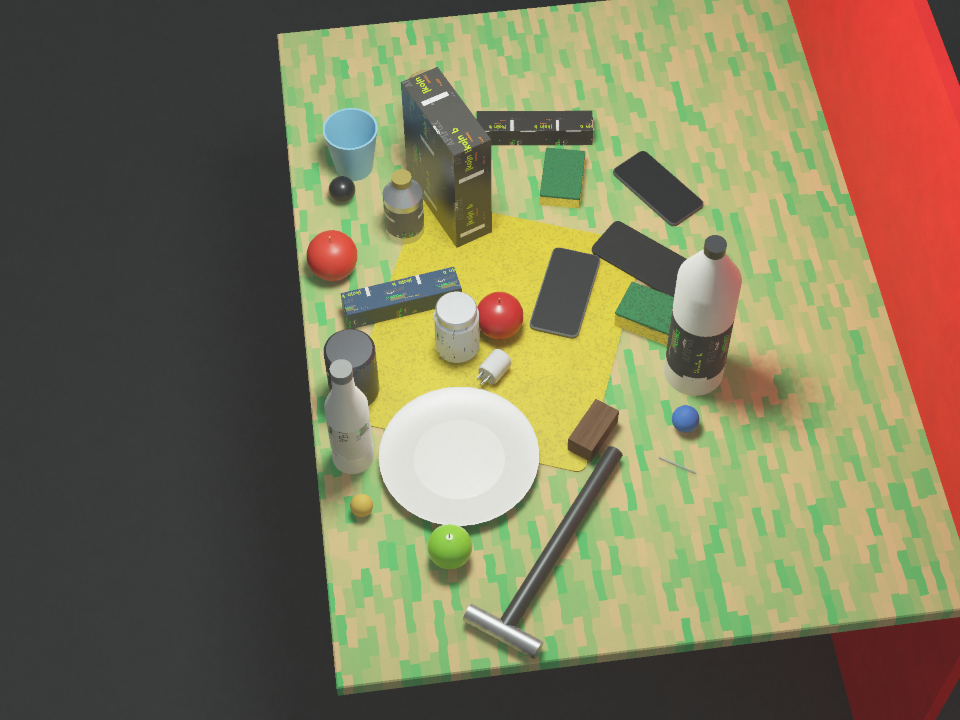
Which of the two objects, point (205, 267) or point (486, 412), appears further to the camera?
point (205, 267)

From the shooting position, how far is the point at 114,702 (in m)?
3.096

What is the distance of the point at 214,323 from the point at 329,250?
40.29 inches

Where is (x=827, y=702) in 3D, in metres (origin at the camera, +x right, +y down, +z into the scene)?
(0.625, 0.616, 3.084)

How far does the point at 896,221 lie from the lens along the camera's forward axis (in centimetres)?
250.2

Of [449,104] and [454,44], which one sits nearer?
[449,104]

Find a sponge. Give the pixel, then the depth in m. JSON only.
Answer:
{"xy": [562, 178], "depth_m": 2.710}

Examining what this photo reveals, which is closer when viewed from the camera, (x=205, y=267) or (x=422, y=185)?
(x=422, y=185)

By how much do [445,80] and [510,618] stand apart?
813 mm

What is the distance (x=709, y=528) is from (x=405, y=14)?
2001mm

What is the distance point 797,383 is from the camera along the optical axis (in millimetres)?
2529

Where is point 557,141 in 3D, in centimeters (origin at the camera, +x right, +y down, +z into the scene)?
(12.5, -35.4, 277.5)

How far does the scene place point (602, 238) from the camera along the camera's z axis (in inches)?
104.94

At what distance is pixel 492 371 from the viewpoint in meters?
2.502

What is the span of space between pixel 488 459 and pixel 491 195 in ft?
1.381

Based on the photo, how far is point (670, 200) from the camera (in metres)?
2.709

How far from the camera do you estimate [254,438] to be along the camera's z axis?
339.8cm

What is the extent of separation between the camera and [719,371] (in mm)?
2488
